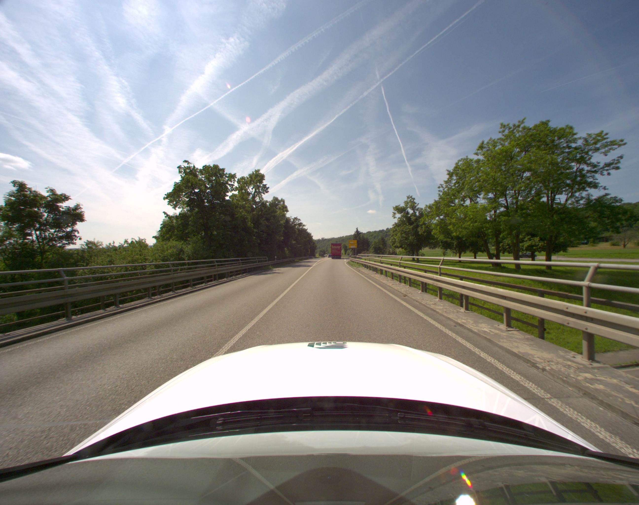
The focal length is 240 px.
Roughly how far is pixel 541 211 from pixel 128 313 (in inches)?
1311

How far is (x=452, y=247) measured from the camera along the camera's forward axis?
48.0 meters

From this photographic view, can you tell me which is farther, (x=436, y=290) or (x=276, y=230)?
(x=276, y=230)

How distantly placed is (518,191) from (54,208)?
36370 mm

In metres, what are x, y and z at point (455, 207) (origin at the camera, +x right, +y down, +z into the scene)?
(17.70, -5.81, 32.09)

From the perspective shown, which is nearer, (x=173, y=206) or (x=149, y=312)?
(x=149, y=312)

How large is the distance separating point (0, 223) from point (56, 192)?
295 centimetres

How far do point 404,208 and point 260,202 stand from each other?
25486 millimetres

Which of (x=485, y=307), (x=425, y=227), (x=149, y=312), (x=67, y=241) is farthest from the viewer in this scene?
(x=425, y=227)

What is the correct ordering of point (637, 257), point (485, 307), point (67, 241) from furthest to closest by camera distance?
point (637, 257) → point (67, 241) → point (485, 307)

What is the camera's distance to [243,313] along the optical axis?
20.2 feet

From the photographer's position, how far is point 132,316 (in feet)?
20.7

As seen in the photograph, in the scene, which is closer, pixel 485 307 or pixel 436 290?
pixel 485 307

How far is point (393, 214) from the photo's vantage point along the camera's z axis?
149ft

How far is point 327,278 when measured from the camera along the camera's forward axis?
14.2 m

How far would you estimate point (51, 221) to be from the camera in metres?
16.1

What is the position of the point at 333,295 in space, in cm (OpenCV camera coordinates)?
(34, 155, 847)

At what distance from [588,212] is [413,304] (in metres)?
28.9

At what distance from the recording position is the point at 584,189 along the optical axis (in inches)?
1077

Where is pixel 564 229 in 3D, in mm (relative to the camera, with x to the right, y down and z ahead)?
(23030, -2052, 22870)

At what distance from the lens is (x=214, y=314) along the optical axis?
20.1ft

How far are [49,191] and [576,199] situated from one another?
45.6 m

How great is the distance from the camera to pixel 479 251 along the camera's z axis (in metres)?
57.1
